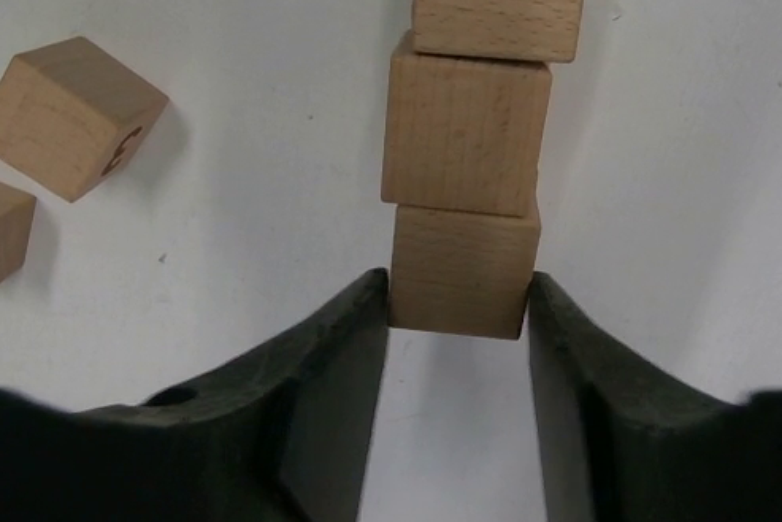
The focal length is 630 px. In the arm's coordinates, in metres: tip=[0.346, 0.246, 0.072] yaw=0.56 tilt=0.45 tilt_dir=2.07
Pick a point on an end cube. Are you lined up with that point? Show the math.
End cube: pixel (460, 272)
Going straight down, the gripper lands at: (456, 283)
Gap right in the picture ≈ 0.002 m
Gap up in the picture ≈ 0.012 m
Picture right, in the arm's axes = (cos(yaw), sin(yaw)) = (cos(0.56), sin(0.56)) = (0.847, 0.531)
Picture up, in the arm's axes = (-sin(yaw), cos(yaw)) = (-0.531, 0.847)
Move = gap right × picture right + gap up × picture up = 0.002 × (0.847, 0.531) + 0.012 × (-0.531, 0.847) = (-0.005, 0.011) m
New position = tip + move = (0.346, 0.246) + (-0.005, 0.011) = (0.341, 0.257) m
Length of the move = √((-0.005)² + 0.011²) = 0.012 m
Lined up (within 0.02 m)? 0.012 < 0.02, so yes
